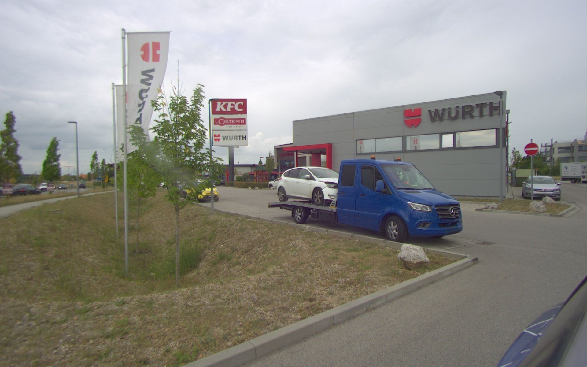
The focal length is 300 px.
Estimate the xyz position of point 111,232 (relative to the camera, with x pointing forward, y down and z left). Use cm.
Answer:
(1698, 284, 997)

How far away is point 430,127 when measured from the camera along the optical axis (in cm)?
2162

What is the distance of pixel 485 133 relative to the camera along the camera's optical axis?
64.8 ft

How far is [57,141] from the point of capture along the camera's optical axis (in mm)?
35645

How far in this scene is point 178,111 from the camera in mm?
7332

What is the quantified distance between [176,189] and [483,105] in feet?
66.0

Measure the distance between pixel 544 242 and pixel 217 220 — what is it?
38.6 feet

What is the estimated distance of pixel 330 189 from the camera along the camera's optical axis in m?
10.4

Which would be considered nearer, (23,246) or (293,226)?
(23,246)

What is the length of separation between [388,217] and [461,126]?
622 inches

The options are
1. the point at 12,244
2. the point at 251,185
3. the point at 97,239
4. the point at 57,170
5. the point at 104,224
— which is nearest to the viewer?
the point at 12,244

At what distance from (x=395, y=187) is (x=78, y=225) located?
44.8 feet

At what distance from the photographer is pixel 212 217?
15.0 metres

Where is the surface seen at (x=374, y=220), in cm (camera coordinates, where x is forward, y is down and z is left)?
(844, 108, -238)

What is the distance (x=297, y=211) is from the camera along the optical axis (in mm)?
11913

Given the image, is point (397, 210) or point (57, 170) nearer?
point (397, 210)

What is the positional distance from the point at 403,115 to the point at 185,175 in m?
18.9

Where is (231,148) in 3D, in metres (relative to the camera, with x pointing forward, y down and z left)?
(71.14, -7.06, 13.58)

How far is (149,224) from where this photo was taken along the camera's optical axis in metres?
19.9

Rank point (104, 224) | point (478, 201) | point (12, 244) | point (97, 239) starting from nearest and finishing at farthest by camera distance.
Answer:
point (12, 244), point (97, 239), point (478, 201), point (104, 224)

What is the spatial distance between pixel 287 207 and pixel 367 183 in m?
5.31

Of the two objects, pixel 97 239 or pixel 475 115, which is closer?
pixel 97 239

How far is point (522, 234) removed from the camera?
28.3ft
